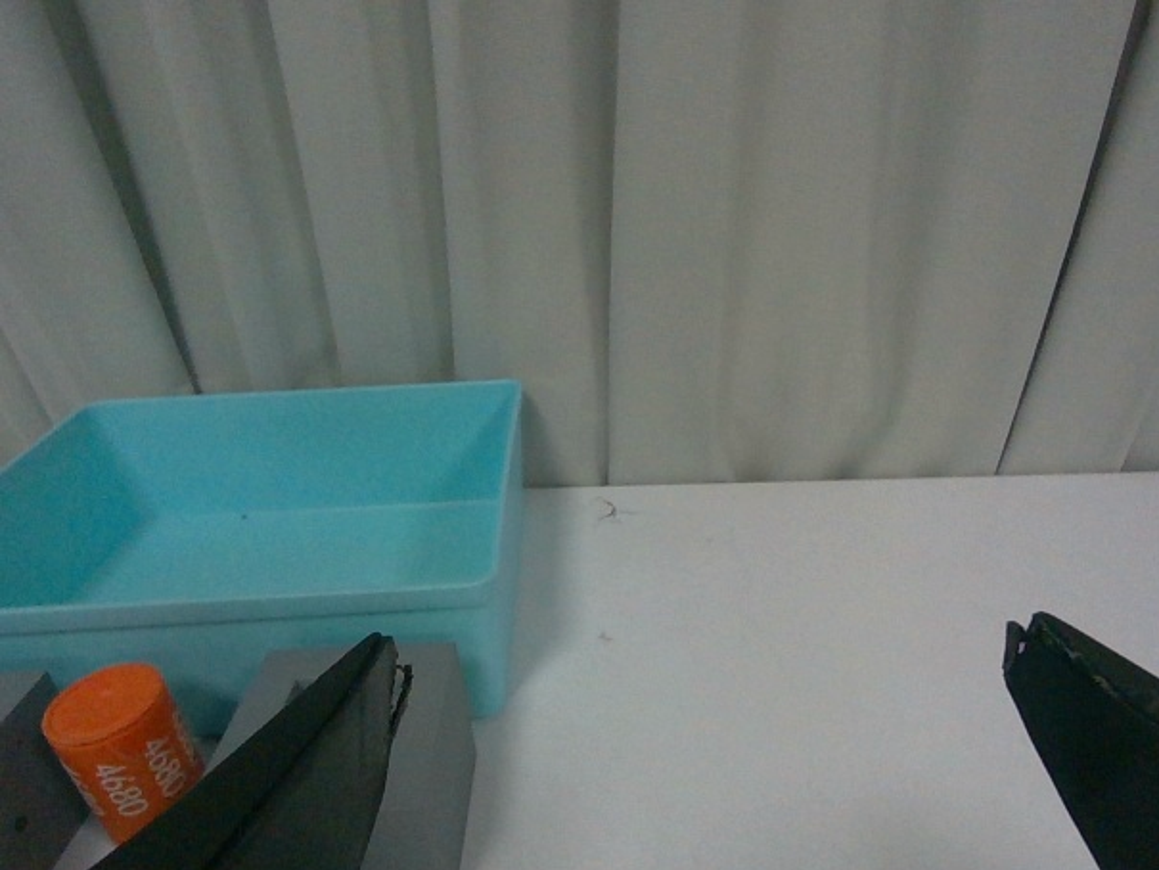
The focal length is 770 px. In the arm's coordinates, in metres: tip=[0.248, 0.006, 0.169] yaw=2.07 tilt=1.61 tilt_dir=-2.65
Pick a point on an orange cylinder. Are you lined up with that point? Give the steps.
Orange cylinder: at (119, 748)
Going straight down, the gripper lands: below the image
Gap right in the image: about -0.224 m
Gap up in the image: about 0.152 m
Image right, in the arm's axes = (cos(yaw), sin(yaw)) = (cos(2.07), sin(2.07)) = (-0.479, 0.878)
Image up, in the arm's axes = (-sin(yaw), cos(yaw)) = (-0.878, -0.479)
Move = gap right * image right + gap up * image up = -0.224 * (-0.479, 0.878) + 0.152 * (-0.878, -0.479) = (-0.026, -0.269) m
Target = tip + move = (0.248, 0.006) + (-0.026, -0.269) = (0.222, -0.263) m
Distance to move = sqrt((-0.026)^2 + (-0.269)^2) = 0.270 m
Lined up (within 0.02 m)? 0.270 >= 0.02, so no
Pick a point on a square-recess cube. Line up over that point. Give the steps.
Square-recess cube: at (431, 767)
Going straight down, the gripper lands: below the image
Gap right in the image: about -0.085 m
Gap up in the image: about 0.133 m
Image right, in the arm's axes = (cos(yaw), sin(yaw)) = (cos(2.07), sin(2.07)) = (-0.479, 0.878)
Image up, in the arm's axes = (-sin(yaw), cos(yaw)) = (-0.878, -0.479)
Move = gap right * image right + gap up * image up = -0.085 * (-0.479, 0.878) + 0.133 * (-0.878, -0.479) = (-0.076, -0.138) m
Target = tip + move = (0.248, 0.006) + (-0.076, -0.138) = (0.172, -0.132) m
Distance to move = sqrt((-0.076)^2 + (-0.138)^2) = 0.158 m
Lined up before moving (within 0.02 m)? 0.158 >= 0.02, so no
